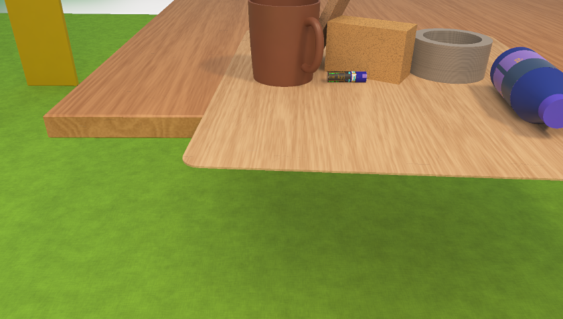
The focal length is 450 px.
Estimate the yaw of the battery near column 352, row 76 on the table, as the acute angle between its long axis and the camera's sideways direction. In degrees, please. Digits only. 1
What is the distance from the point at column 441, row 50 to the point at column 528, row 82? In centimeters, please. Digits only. 13.9
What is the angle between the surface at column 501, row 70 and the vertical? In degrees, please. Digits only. 17
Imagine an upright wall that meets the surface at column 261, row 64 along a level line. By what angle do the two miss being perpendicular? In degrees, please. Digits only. 86
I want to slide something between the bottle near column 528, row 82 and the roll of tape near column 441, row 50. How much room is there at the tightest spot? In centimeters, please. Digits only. 3.2
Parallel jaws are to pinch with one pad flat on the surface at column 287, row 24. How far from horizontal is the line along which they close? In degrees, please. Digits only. 1
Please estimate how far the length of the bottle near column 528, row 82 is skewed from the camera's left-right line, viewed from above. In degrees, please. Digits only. 82
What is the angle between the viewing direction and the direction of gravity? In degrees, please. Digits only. 61
